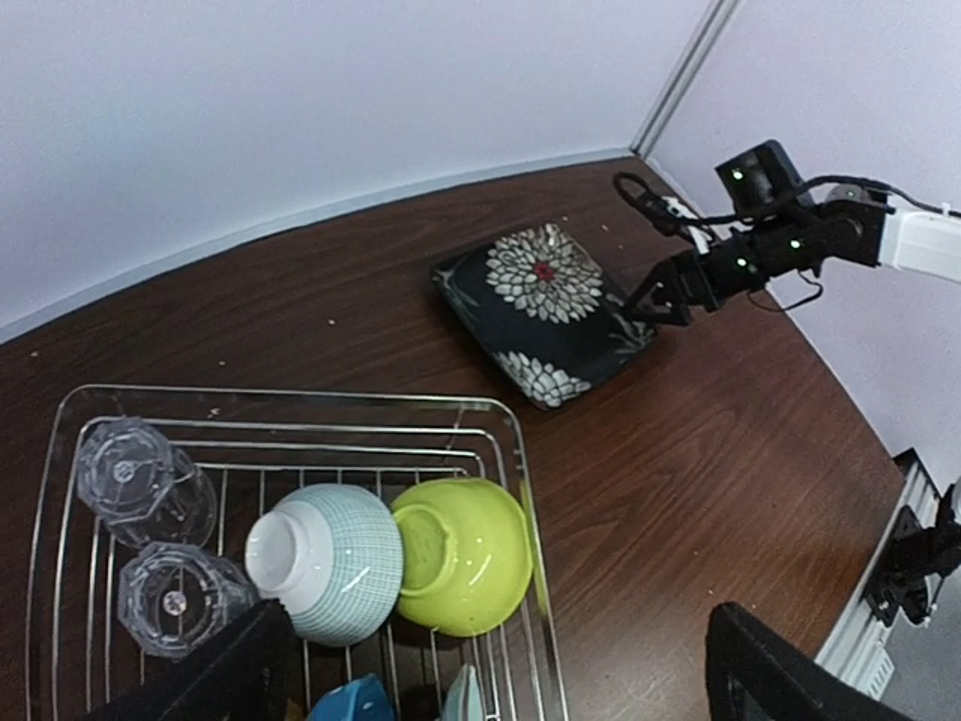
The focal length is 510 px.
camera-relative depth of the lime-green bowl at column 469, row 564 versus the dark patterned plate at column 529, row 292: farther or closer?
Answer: closer
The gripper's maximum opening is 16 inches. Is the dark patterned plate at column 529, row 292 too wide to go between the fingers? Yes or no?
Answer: no
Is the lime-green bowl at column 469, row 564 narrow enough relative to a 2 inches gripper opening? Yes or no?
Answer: no
